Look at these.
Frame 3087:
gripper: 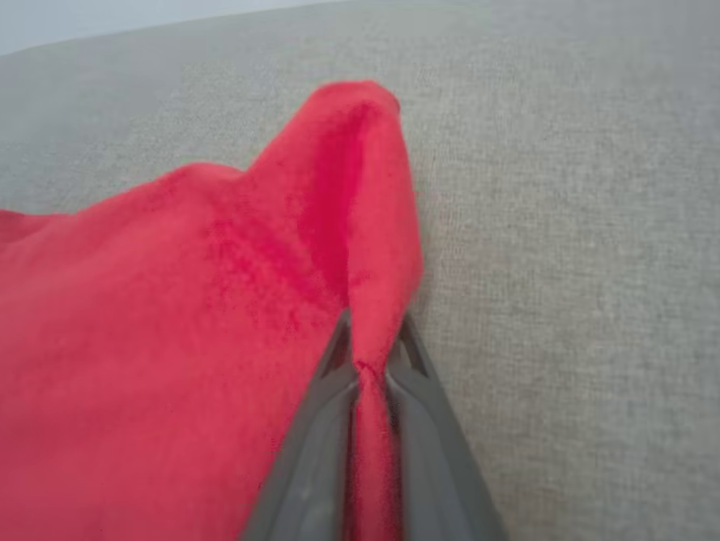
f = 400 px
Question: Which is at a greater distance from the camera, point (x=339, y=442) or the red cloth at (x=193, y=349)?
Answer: red cloth at (x=193, y=349)

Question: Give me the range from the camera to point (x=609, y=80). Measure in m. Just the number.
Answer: 0.162

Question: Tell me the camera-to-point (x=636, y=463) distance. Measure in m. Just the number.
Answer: 0.083

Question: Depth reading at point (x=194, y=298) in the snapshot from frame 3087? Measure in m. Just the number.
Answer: 0.128

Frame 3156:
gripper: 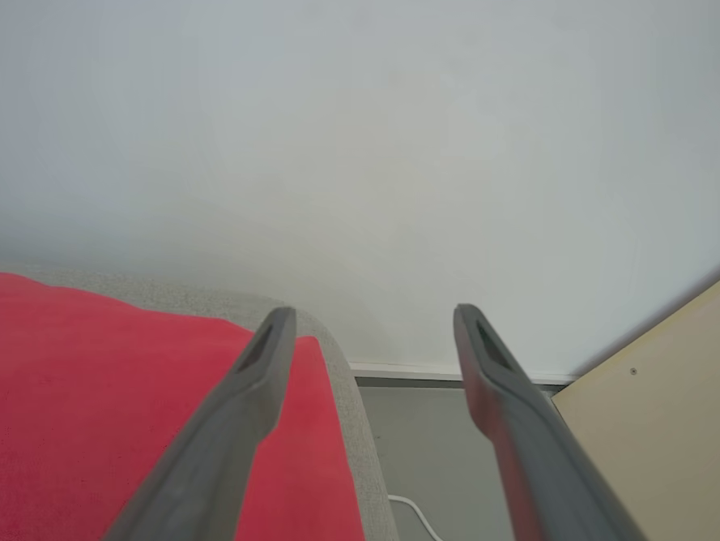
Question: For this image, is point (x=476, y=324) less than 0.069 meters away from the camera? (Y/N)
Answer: N.

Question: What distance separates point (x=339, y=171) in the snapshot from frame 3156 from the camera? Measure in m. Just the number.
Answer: 0.394

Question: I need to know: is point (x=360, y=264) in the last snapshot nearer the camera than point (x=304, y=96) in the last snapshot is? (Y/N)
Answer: N.

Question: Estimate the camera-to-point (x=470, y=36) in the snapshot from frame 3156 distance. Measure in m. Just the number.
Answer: 0.334

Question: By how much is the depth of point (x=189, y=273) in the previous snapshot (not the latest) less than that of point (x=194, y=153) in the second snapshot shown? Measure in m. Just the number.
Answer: 0.229

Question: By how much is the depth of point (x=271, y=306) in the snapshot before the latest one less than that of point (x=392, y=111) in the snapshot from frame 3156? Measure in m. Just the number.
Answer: 0.244

